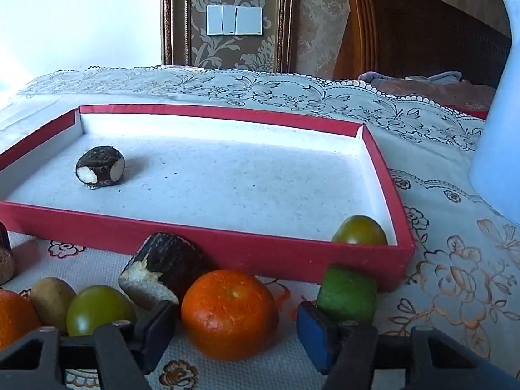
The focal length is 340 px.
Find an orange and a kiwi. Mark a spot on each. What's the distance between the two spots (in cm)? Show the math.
Orange: at (230, 317), depth ≈ 13.7 cm
Kiwi: at (51, 297), depth ≈ 14.4 cm
Offset across the image ≈ 8.7 cm
Depth offset = 14.4 - 13.7 = 0.7 cm
Distance = sqrt(offset across the image^2 + depth offset^2) = sqrt(8.7^2 + 0.7^2) = 8.7 cm
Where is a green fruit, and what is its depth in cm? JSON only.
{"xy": [99, 305], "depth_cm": 13.7}
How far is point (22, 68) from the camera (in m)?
0.75
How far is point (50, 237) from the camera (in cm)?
20.7
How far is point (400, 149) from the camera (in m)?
0.35
